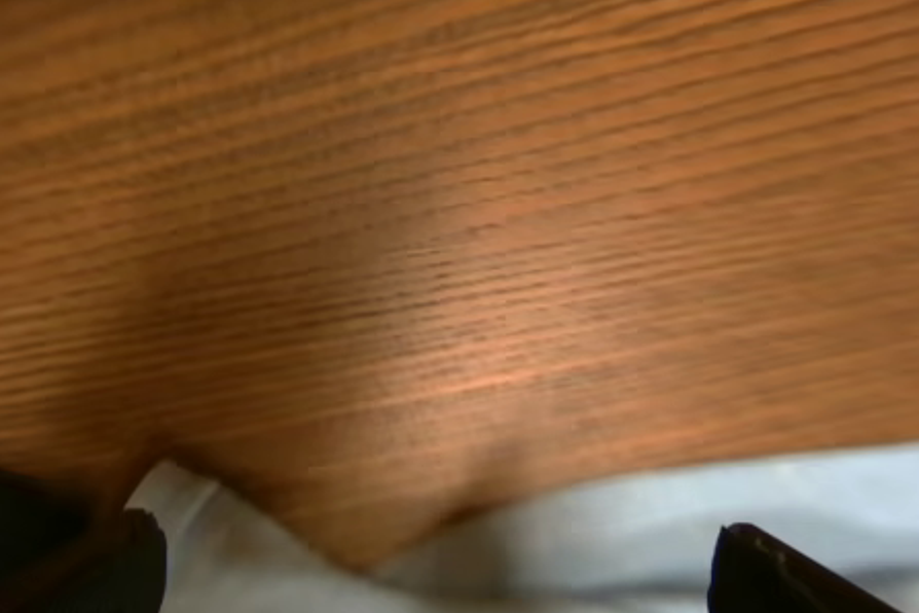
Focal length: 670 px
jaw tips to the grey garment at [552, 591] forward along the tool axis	5.1 cm
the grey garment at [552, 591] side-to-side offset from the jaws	2.9 cm right
